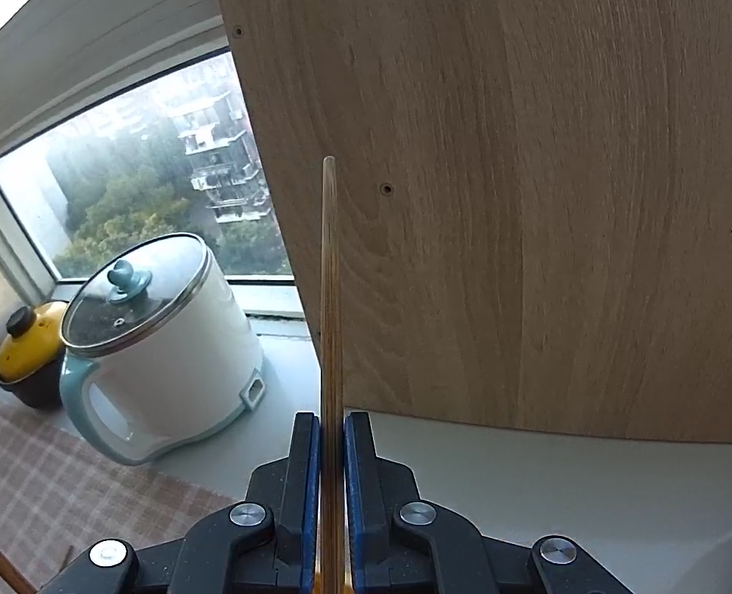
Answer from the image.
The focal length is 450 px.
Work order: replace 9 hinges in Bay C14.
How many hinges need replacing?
The work order calls for 9 hinges to be replaced.
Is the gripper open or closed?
Closed around a wooden stick
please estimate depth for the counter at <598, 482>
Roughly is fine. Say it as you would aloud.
Twelve inches.
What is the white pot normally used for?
Cooking food
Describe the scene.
A black gripper holds a slim wooden stick upright above a white surface, in front of a large wood-grain panel. To the left are a white pot with a glass lid, a smaller pot with a yellow lid, and a checked cloth. A window behind them looks out on trees and an apartment building.
